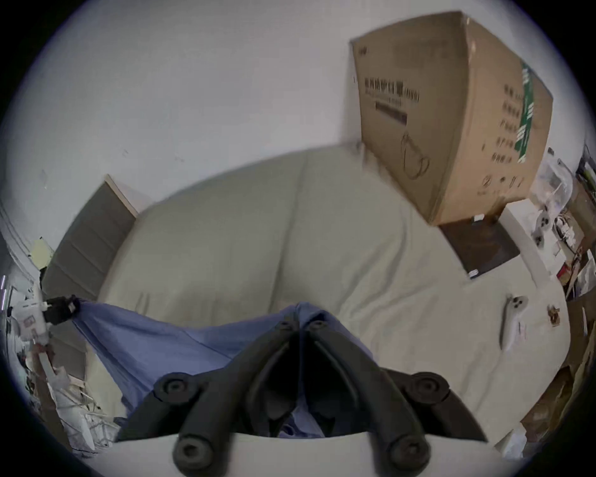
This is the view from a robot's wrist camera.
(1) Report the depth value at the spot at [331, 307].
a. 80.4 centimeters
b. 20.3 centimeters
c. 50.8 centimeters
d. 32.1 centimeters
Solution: d
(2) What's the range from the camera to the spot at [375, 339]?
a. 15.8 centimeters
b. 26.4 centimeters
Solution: b
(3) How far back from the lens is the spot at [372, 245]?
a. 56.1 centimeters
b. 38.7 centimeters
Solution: b
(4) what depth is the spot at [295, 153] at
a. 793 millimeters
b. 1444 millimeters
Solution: a
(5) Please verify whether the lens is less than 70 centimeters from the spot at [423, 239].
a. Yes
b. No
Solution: a
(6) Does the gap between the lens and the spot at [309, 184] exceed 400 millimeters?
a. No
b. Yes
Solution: b
